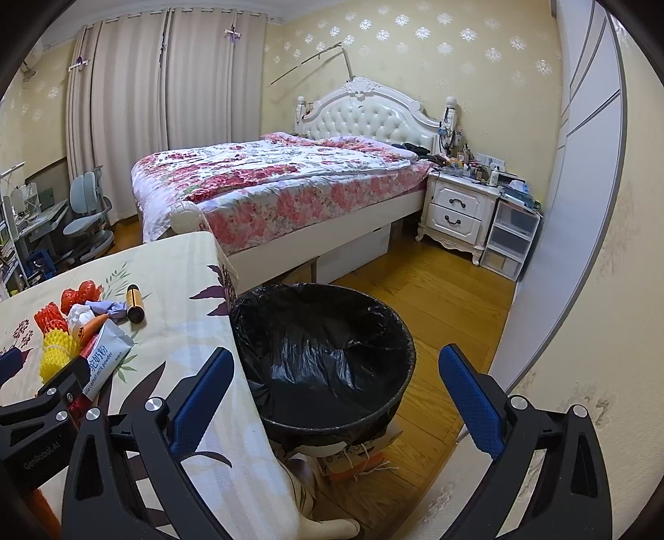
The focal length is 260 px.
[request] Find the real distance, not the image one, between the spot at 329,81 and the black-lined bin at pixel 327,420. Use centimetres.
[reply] 306.5cm
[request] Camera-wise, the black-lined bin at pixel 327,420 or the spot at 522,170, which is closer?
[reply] the black-lined bin at pixel 327,420
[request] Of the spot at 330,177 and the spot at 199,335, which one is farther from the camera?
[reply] the spot at 330,177
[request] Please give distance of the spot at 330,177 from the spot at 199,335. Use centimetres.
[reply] 92.9cm
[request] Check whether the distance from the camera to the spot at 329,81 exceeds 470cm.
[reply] no
